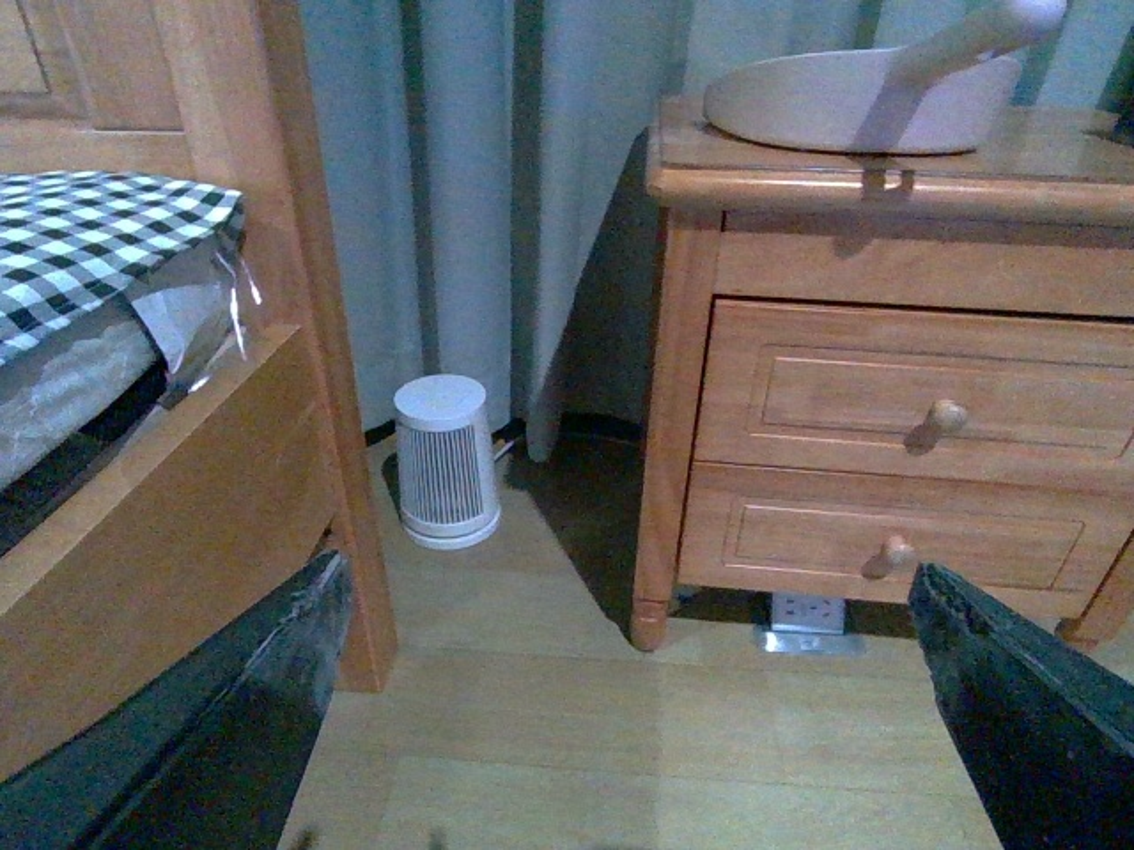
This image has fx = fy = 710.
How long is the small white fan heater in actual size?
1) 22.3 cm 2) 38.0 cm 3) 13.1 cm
1
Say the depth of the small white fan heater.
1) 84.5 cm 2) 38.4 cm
1
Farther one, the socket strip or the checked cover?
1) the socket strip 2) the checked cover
1
